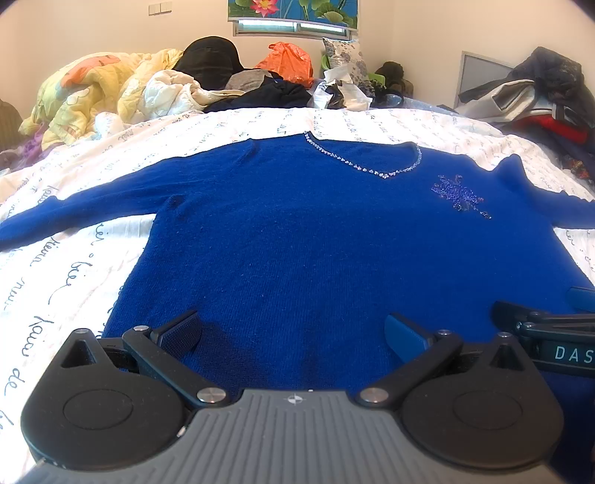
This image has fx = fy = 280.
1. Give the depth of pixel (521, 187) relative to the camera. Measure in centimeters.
Roughly 27.4 centimeters.
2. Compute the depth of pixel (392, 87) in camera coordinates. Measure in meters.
Around 2.146 meters.
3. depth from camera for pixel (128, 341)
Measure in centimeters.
Somewhere near 8.1 centimeters.
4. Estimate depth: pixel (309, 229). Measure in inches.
It's about 8.0 inches away.
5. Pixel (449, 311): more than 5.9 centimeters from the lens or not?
Yes
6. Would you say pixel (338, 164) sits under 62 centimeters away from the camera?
Yes
